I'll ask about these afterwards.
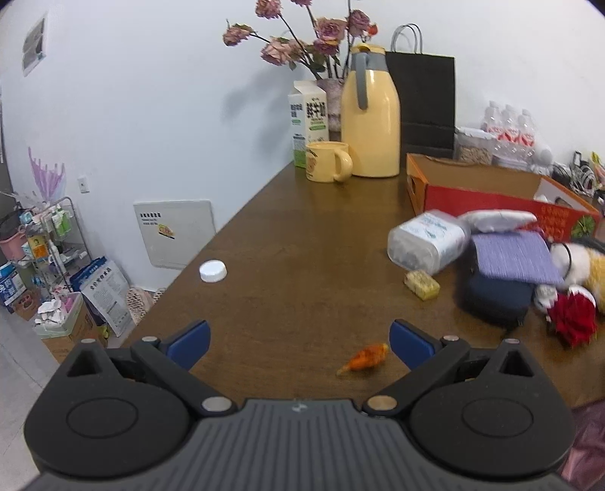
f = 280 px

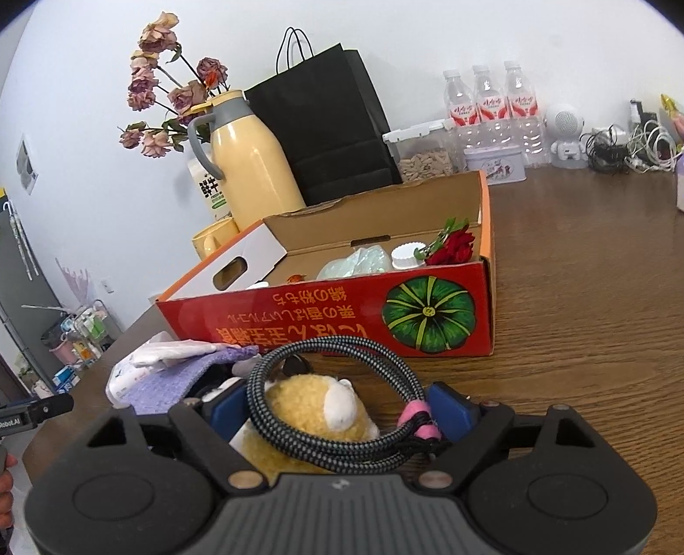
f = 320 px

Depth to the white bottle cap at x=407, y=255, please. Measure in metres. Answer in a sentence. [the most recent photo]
The camera is separated from the white bottle cap at x=407, y=255 by 0.326 meters.
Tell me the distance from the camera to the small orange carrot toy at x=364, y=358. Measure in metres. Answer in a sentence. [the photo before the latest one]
Seen from the camera, the small orange carrot toy at x=364, y=358 lies at a depth of 0.186 meters.
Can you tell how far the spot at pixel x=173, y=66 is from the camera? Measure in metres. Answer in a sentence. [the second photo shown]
The spot at pixel x=173, y=66 sits 0.705 meters from the camera.
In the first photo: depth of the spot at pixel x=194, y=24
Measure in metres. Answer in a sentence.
The camera is separated from the spot at pixel x=194, y=24 by 0.700 meters.
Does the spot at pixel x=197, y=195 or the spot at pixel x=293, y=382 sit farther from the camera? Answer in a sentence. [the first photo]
Given the spot at pixel x=197, y=195 and the spot at pixel x=293, y=382, the farther one from the lens is the spot at pixel x=197, y=195.
